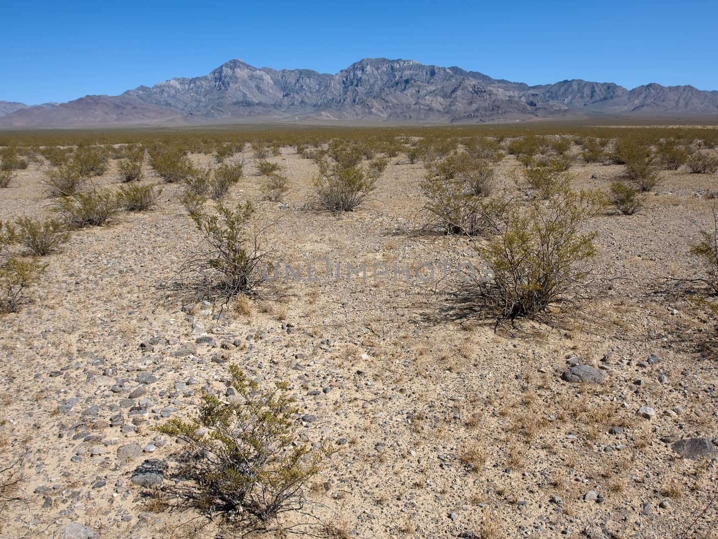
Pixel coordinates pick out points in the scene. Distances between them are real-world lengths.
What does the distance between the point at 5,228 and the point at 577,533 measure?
12.9 m

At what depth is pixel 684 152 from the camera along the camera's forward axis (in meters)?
19.4

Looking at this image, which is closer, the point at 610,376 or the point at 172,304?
the point at 610,376

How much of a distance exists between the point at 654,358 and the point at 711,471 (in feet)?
5.70

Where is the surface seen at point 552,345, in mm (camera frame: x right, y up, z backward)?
(2417, -944, -5587)

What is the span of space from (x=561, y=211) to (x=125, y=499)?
6319mm

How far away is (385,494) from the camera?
364 centimetres

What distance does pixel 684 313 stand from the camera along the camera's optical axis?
19.9 feet

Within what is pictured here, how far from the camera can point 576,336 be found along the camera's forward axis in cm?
573

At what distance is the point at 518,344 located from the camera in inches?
222

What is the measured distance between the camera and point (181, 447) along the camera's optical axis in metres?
4.13

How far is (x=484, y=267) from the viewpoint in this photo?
8149mm

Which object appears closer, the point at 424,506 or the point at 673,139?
the point at 424,506

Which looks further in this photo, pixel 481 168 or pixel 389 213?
pixel 481 168

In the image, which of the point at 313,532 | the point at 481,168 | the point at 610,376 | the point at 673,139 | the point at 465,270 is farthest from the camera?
the point at 673,139

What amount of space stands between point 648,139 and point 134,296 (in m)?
36.3

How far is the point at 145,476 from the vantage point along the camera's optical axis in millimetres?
3766

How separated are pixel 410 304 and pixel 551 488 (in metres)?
3.63

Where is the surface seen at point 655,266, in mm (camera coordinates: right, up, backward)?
(5212, 45, -7781)

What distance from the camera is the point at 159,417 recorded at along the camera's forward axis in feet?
14.7

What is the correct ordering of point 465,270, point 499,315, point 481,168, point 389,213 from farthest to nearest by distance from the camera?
point 481,168
point 389,213
point 465,270
point 499,315

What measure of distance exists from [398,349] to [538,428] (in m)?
1.98

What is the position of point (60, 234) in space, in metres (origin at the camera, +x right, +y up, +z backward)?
(-6.63, 0.79, -10.38)
